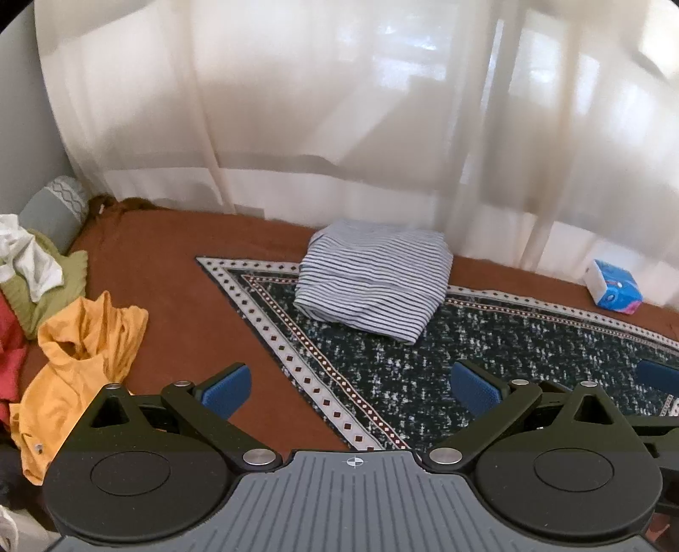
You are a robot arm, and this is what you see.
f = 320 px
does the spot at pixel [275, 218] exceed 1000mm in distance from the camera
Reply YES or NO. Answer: NO
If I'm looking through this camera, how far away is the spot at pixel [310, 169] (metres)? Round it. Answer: The depth is 0.52m.
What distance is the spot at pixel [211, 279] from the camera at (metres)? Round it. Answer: I'd say 0.49m.
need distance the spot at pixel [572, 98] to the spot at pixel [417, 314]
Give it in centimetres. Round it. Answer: The distance is about 41cm.
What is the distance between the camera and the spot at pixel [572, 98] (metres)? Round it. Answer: 0.31m.
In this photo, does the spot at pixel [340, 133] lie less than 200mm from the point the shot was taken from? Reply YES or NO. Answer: NO
